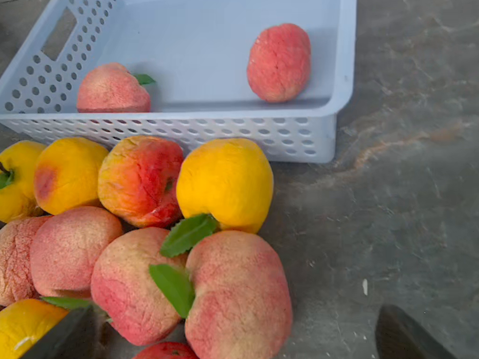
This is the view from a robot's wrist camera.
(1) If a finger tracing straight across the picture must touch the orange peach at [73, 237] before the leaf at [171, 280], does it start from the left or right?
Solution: left
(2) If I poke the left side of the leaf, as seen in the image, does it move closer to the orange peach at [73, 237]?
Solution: no
